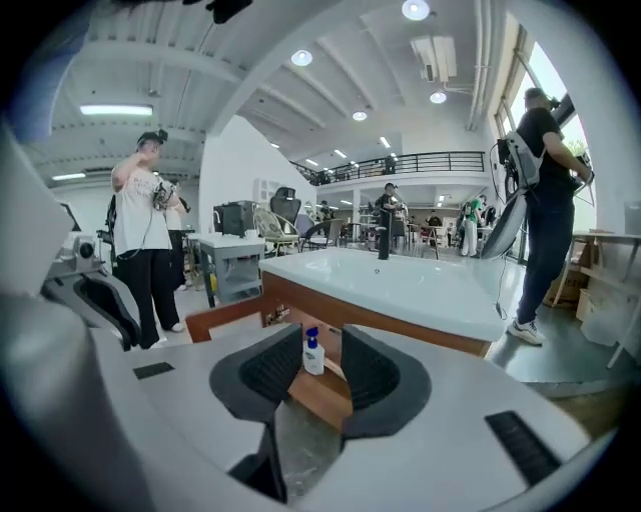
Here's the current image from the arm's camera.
more distant: the spot at pixel <405, 139> or the spot at pixel <263, 311>: the spot at pixel <405, 139>
the spot at pixel <321, 367> range from camera: 419 mm
the spot at pixel <408, 177> z distance from camera: 5042 mm
the spot at pixel <245, 130> distance from viewpoint: 3123 mm
the spot at pixel <405, 139> → the spot at pixel <408, 177> length: 1682 mm
